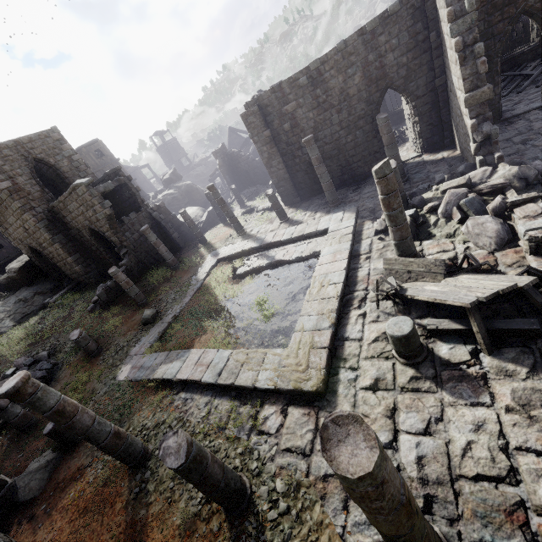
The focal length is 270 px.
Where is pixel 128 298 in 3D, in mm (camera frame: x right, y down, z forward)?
(-8762, 1690, 16641)

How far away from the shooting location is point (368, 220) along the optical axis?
12.2 metres

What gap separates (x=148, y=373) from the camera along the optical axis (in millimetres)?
10258

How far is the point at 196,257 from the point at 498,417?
1720 centimetres

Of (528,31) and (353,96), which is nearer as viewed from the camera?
(353,96)

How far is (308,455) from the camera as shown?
222 inches

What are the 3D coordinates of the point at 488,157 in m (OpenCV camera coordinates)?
(7.63, -3.97, 9.52)

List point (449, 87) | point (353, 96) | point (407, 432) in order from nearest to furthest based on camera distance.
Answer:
point (407, 432) → point (449, 87) → point (353, 96)

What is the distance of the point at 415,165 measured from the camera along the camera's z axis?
1445 centimetres

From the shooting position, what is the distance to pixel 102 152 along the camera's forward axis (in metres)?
33.6

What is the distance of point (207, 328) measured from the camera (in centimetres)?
1175

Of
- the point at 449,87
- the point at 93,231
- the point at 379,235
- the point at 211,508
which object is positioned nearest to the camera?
the point at 211,508

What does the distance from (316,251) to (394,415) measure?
839cm

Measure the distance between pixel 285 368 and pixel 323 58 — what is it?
15310 mm

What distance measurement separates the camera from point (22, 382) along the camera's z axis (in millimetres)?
5602

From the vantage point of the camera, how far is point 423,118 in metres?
14.1

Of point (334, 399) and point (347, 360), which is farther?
point (347, 360)

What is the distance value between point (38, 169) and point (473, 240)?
1240 inches

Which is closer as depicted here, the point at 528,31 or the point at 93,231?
the point at 93,231

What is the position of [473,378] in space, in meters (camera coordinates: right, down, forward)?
(3.93, 2.09, 5.25)

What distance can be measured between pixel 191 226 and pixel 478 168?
16818mm

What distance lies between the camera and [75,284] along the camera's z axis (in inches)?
846

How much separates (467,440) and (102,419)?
7941mm
